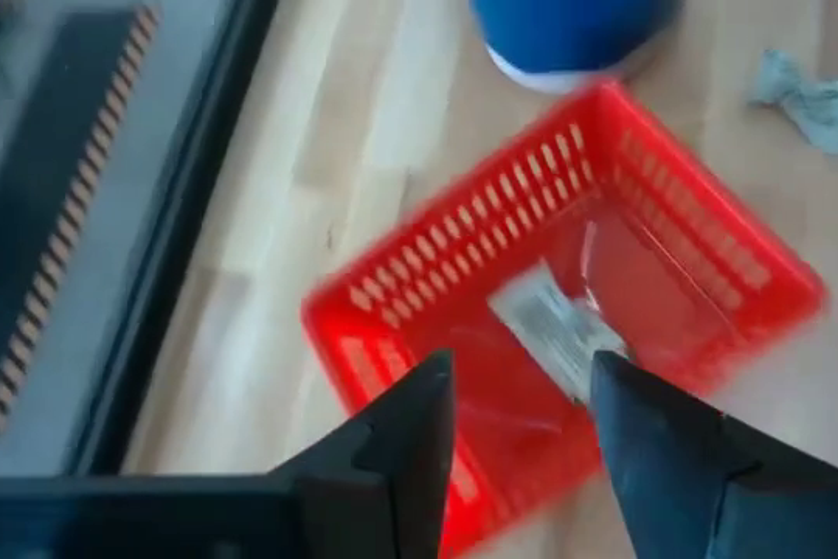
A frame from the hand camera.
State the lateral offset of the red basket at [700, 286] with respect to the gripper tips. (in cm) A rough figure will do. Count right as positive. 8
